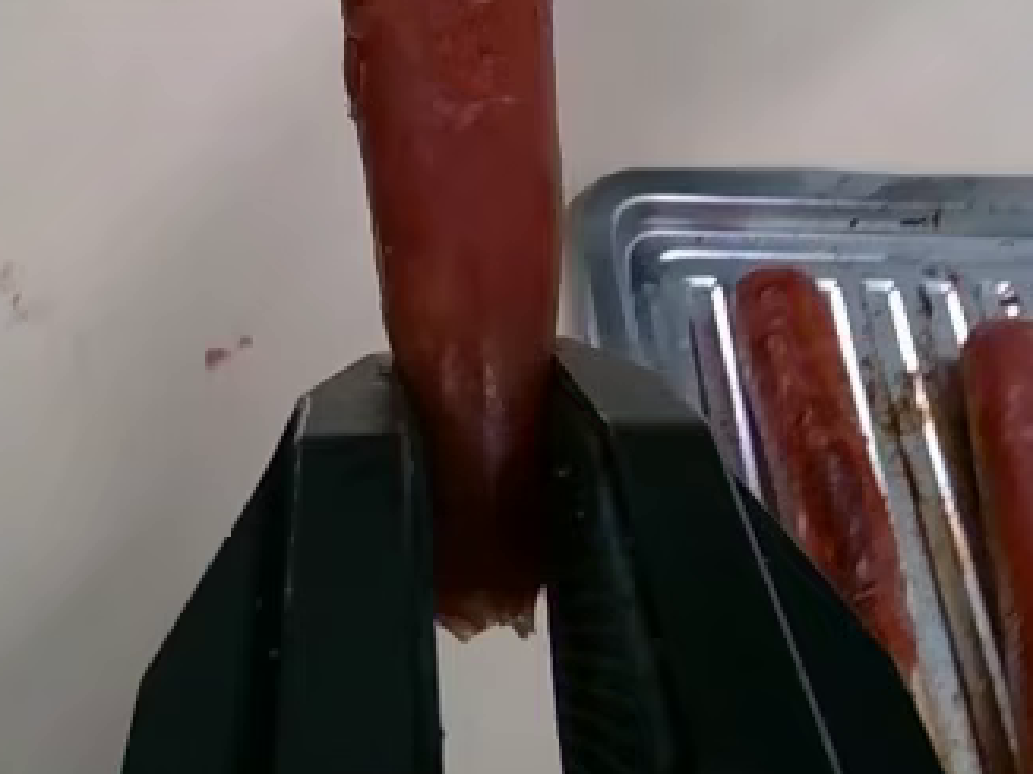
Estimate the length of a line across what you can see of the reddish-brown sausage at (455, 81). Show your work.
True span ≈ 1.6 cm
Opposite edges: (346, 82), (555, 81)
Apparent span = √((555 - 346)² + (82 - 81)²) = 209 px
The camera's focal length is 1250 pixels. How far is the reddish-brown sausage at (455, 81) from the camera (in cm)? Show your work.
Depth = focal length × true span / apparent span = 1250 × 1.6 / 209 = 9.6 cm
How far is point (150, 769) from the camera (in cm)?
6.2
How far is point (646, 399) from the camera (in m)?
0.084
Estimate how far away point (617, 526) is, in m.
0.072
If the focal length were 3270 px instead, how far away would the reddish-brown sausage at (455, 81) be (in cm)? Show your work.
Depth = focal length × true span / apparent span = 3270 × 1.6 / 209 = 25.0 cm
